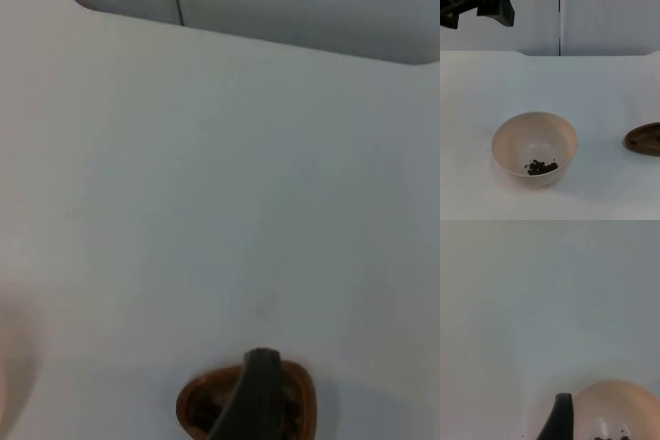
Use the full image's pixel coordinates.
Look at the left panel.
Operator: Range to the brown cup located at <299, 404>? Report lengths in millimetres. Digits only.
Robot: 380
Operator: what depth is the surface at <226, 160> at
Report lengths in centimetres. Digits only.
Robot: 50.5
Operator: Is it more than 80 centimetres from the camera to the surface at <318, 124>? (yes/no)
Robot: No
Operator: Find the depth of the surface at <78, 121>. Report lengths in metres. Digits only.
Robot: 0.541
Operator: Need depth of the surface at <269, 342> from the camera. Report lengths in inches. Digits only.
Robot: 16.6
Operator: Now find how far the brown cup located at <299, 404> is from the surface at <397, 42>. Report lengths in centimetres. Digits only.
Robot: 36.2
